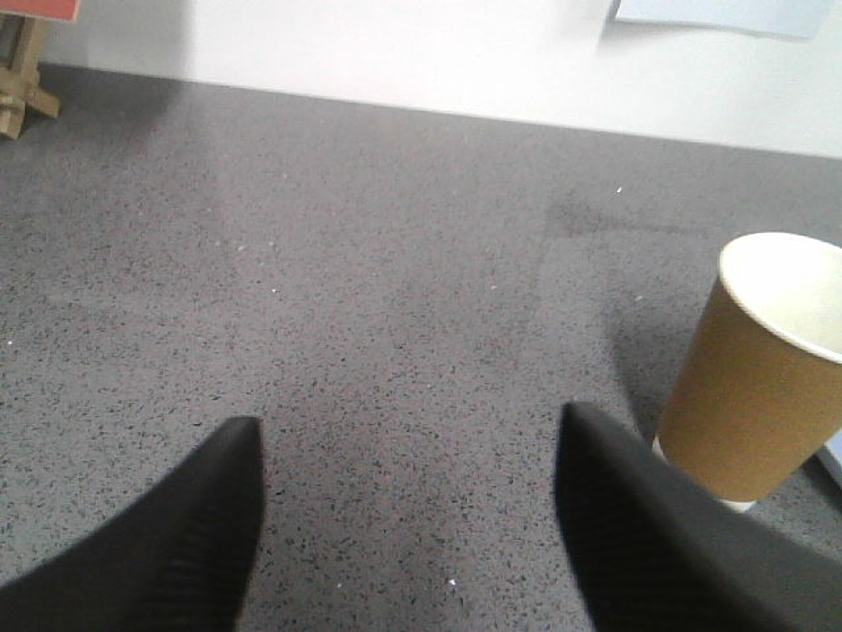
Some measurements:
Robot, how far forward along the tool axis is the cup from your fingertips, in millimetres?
Roughly 140 mm
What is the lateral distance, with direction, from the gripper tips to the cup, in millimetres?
153 mm right
